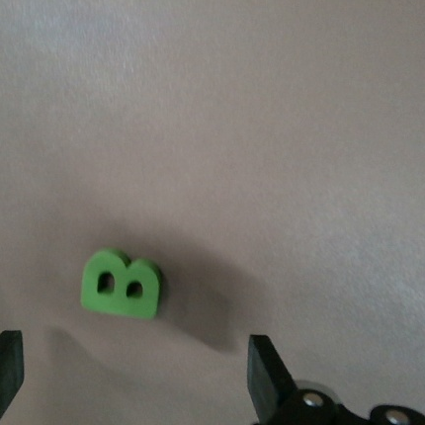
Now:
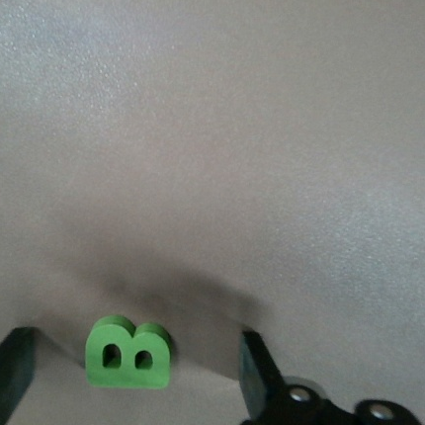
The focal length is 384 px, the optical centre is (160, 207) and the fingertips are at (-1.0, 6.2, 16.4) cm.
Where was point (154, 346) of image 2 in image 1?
[146, 279]
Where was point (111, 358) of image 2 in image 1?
[105, 285]
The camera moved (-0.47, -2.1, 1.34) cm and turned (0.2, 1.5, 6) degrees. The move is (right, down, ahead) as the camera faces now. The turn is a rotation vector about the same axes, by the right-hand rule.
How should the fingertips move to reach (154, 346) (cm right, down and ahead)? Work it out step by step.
Same point in image 1: (146, 279)
Lens distortion: small
Without the rotation = (146, 279) rotated by (-0.2, -1.5, -6) degrees = (144, 282)
Shift in y = 282 - 346 = -64 px
Pixels from centre = 282 - 207 = 75 px
Depth = (focal length * move down - pixels from centre * move ahead) / shift = (384 * (-2.1) - 75 * 1.34) / (-64) = (-806.4 - 100.5) / (-64) = -906.9 / (-64) = 14.2 cm
Right of the camera = (x - centre x) * depth / focal length = (154 - 160) * 14.2 / 384 = -0.2 cm
Down from the camera = (y - centre y) * depth / focal length = (346 - 207) * 14.2 / 384 = 5.1 cm
Offset = (right, down, depth) - fingertips = (-0.2, 5.1, 14.2) - (-1.0, 6.2, 16.4) = (0.8, -1.1, -2.2) cm
Between the fingers? maybe
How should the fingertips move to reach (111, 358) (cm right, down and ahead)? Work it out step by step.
Same point in image 1: (105, 285)
Lens distortion: small
Without the rotation = (105, 285) rotated by (-0.2, -1.5, -6) degrees = (103, 293)
Shift in y = 293 - 358 = -65 px
Pixels from centre = 293 - 207 = 86 px
Depth = (focal length * move down - pixels from centre * move ahead) / shift = (384 * (-2.1) - 86 * 1.34) / (-65) = (-806.4 - 115.24) / (-65) = -921.64 / (-65) = 14.2 cm
Right of the camera = (x - centre x) * depth / focal length = (111 - 160) * 14.2 / 384 = -1.8 cm
Down from the camera = (y - centre y) * depth / focal length = (358 - 207) * 14.2 / 384 = 5.6 cm
Offset = (right, down, depth) - fingertips = (-1.8, 5.6, 14.2) - (-1.0, 6.2, 16.4) = (-0.8, -0.6, -2.2) cm
Between the fingers? yes
